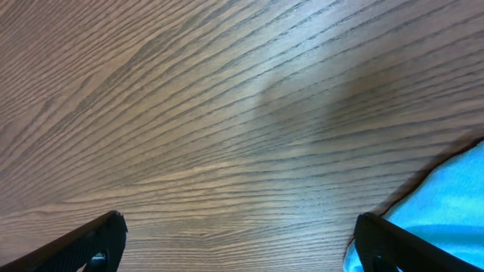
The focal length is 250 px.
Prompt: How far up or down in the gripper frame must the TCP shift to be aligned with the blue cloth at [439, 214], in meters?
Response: down 0.051

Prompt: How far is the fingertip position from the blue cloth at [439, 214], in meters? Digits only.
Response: 0.162

